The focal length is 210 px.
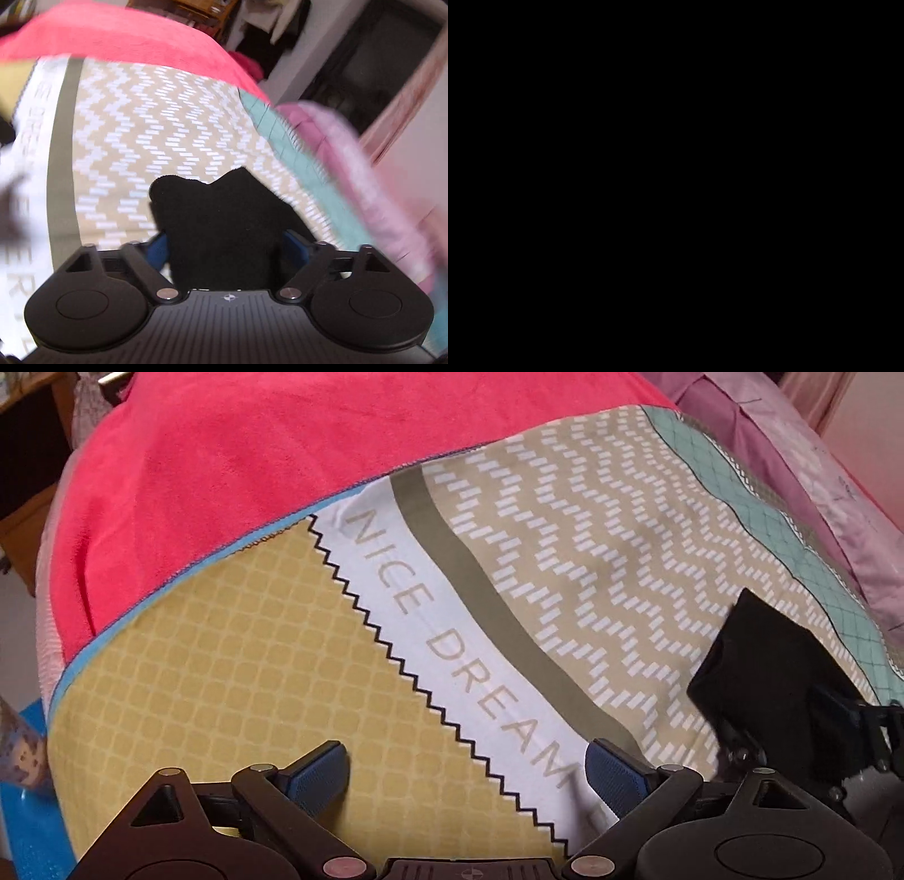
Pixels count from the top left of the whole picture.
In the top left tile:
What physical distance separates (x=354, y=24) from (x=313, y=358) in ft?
7.091

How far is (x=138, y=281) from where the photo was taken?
65 millimetres

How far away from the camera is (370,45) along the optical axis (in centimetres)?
116.8

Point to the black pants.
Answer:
(224, 221)

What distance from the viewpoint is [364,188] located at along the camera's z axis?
605 mm

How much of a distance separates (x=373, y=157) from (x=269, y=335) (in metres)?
1.439

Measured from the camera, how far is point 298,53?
152.4cm

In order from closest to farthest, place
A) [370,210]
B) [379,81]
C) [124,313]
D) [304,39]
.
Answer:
[124,313]
[370,210]
[379,81]
[304,39]

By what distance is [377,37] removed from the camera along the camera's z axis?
3.595 ft

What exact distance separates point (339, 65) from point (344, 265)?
1902 mm

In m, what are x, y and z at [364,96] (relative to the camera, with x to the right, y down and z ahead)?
(1.029, -0.667, 1.273)

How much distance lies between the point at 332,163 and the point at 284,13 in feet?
4.881

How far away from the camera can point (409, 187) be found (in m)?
0.945

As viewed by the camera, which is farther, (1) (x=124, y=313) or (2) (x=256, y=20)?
(2) (x=256, y=20)

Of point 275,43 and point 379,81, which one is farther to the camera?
point 275,43

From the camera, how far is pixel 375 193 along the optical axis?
1.942ft

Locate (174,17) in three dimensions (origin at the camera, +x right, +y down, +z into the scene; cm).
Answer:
(-40.3, -123.1, 116.8)

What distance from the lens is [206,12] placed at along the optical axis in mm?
1193
